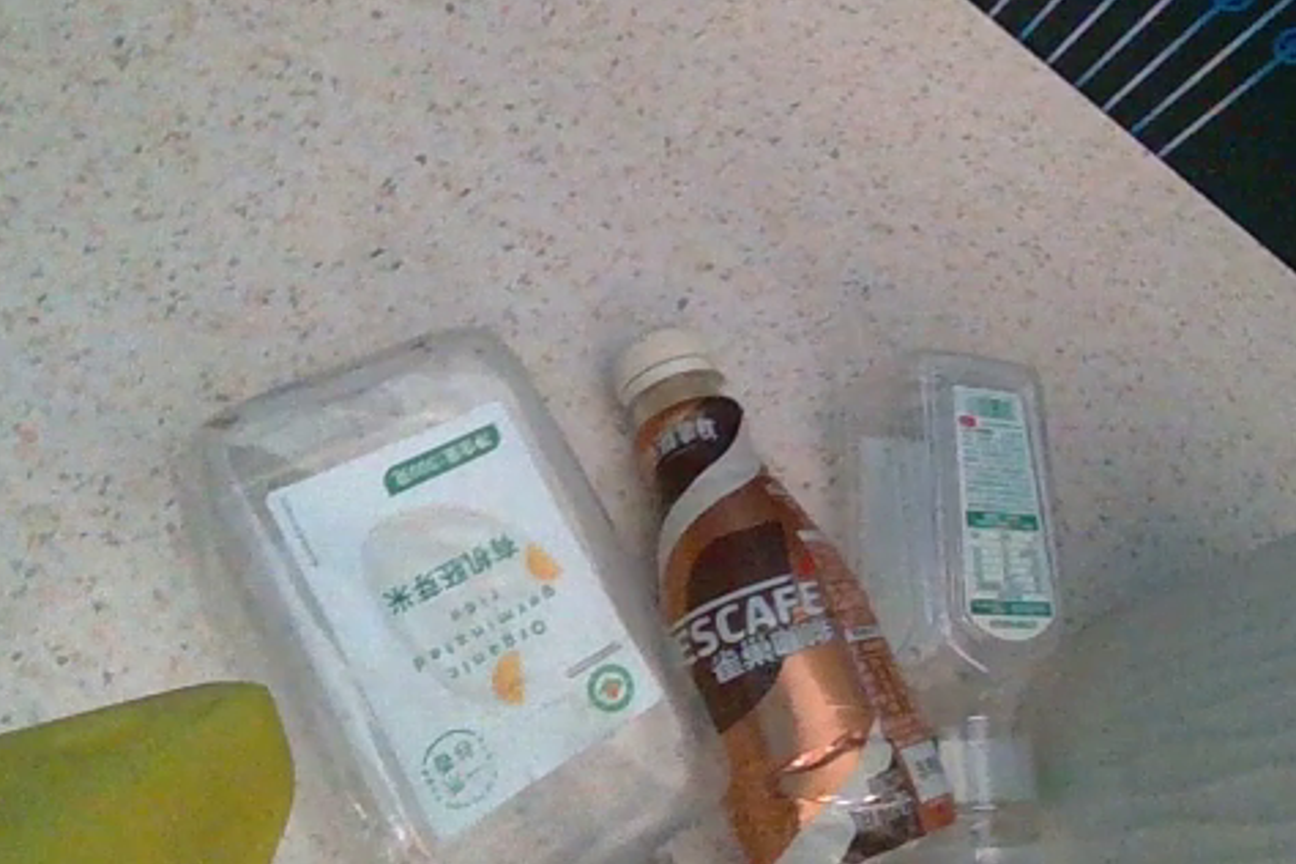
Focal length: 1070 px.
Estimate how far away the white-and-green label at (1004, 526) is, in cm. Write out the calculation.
Real size ~ 7.5 cm
Edges: (997, 393), (1011, 638)
Size in the image = sqrt((1011 - 997)**2 + (638 - 393)**2) = 245 px
Distance from the camera = focal length * real size / size in the image = 1070 * 7.5 / 245 = 32.8 cm
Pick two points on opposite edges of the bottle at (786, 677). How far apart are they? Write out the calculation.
Real size ~ 15.9 cm
Edges: (635, 345), (869, 860)
Size in the image = sqrt((869 - 635)**2 + (860 - 345)**2) = 566 px
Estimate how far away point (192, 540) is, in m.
0.276
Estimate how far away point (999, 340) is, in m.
0.434
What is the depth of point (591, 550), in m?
0.267
